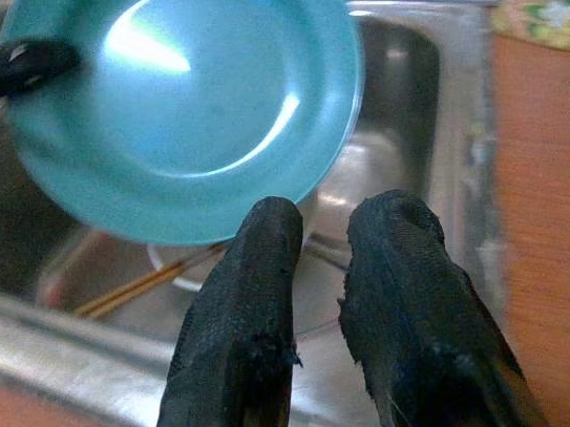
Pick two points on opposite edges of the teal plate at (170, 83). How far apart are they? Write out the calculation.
Actual size ≈ 20.5 cm
Opposite edges: (50, 83), (360, 83)
Size in pixels = 360 - 50 = 310 px
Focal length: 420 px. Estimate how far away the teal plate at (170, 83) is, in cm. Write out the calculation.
Distance from the camera = focal length × actual size / size in pixels = 420 × 20.5 / 310 = 27.8 cm
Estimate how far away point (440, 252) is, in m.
0.074
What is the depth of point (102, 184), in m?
0.275
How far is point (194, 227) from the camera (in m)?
0.265
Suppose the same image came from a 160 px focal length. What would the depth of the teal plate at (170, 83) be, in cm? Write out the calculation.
Distance from the camera = focal length × actual size / size in pixels = 160 × 20.5 / 310 = 10.6 cm
